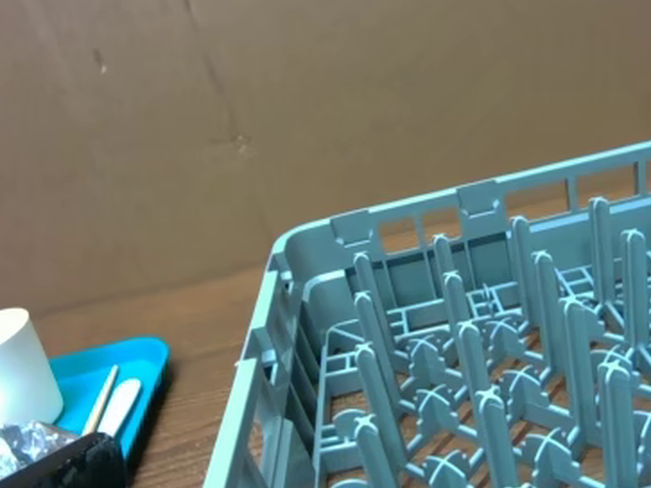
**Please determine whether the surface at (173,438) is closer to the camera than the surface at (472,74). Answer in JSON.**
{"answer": true}

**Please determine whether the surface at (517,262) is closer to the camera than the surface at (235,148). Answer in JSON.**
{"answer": true}

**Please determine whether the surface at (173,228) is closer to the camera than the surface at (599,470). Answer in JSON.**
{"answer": false}

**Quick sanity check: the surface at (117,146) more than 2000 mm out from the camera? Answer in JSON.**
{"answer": false}

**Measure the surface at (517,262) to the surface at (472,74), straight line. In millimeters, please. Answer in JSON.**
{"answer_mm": 234}

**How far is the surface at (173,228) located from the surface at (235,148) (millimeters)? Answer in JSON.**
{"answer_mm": 118}

